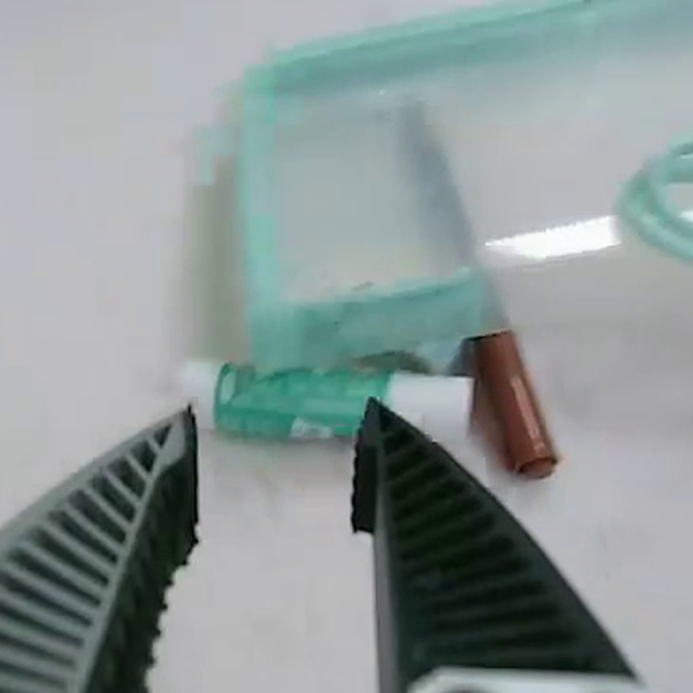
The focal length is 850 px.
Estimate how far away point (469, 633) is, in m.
0.086
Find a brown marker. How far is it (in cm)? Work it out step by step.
Position in the image: (510, 418)
Endpoints: (481, 337), (530, 476)
Size in the image = sqrt((530 - 481)**2 + (476 - 337)**2) = 147 px
Physical size ~ 4.0 cm
Distance = focal length * physical size / size in the image = 850 * 4.0 / 147 = 23.1 cm
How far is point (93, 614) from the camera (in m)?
0.089
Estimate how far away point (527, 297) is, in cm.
25.3
